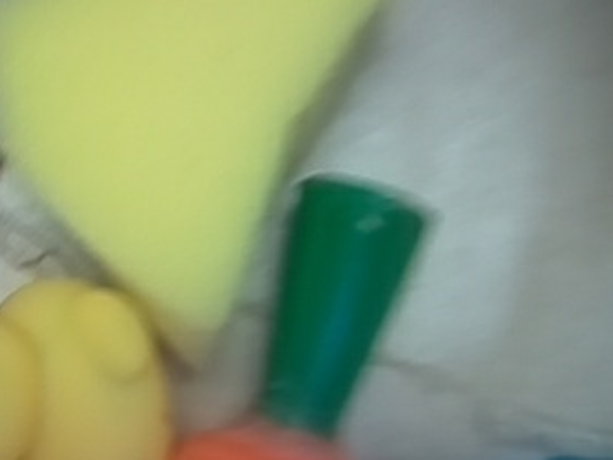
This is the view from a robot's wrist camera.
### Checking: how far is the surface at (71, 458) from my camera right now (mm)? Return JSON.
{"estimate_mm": 81}

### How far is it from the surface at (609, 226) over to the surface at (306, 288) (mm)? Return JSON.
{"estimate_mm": 45}

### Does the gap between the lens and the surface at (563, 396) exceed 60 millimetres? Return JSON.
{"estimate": true}

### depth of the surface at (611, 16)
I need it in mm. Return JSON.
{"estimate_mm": 113}

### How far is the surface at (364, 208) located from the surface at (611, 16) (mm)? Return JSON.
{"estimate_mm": 49}

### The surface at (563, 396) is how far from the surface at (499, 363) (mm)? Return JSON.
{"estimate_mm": 10}

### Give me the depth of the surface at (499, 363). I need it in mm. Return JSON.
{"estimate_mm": 105}

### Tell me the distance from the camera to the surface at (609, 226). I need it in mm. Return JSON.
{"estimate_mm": 110}

